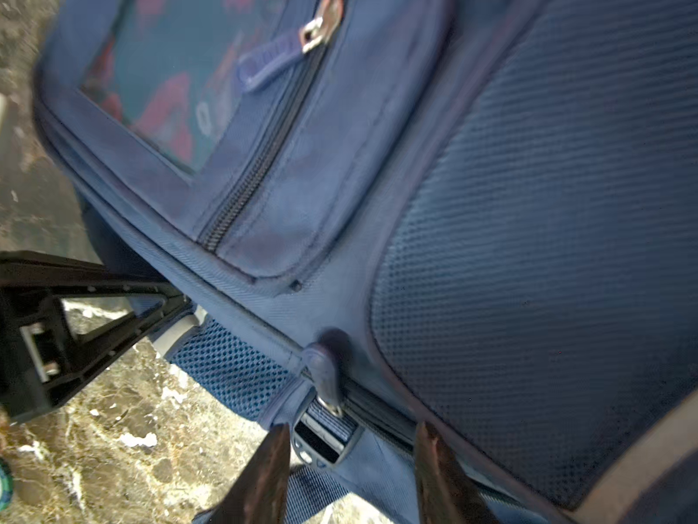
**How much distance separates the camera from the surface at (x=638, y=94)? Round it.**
8 centimeters

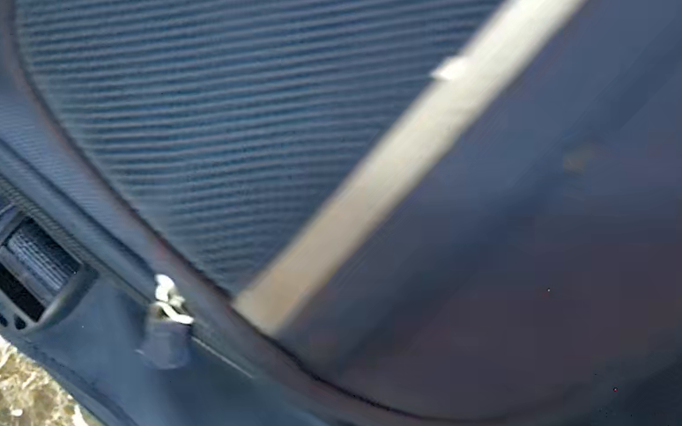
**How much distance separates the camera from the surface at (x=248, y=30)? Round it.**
13 centimeters

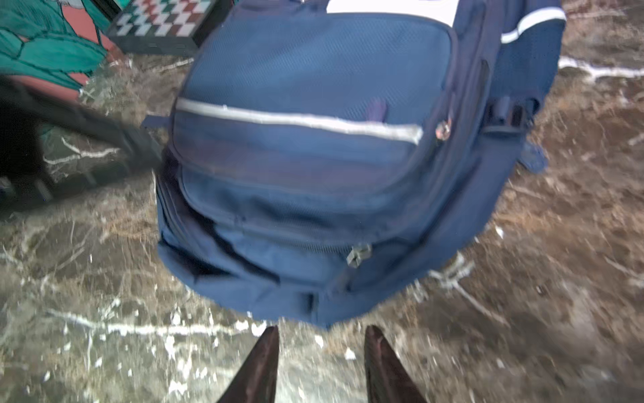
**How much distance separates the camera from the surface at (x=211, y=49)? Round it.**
22 centimeters

